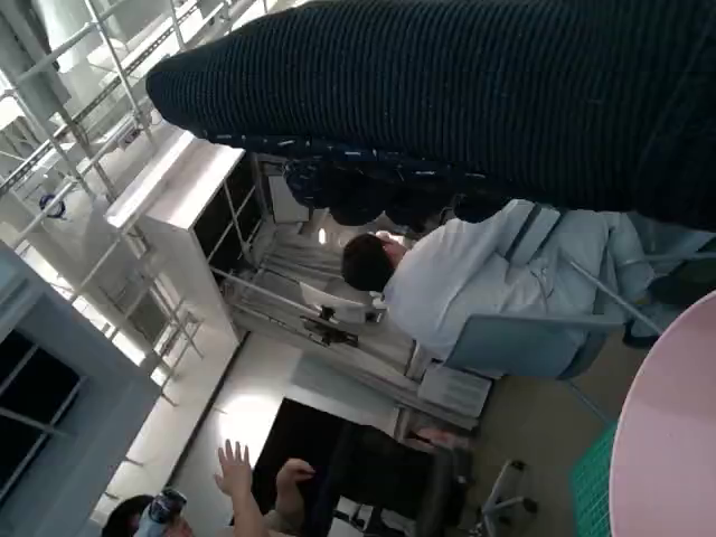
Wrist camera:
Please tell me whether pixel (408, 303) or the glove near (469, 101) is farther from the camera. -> pixel (408, 303)
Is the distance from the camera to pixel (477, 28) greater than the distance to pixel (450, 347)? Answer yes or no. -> No.
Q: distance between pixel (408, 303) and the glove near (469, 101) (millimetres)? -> 1187
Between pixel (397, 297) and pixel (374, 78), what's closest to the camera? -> pixel (374, 78)
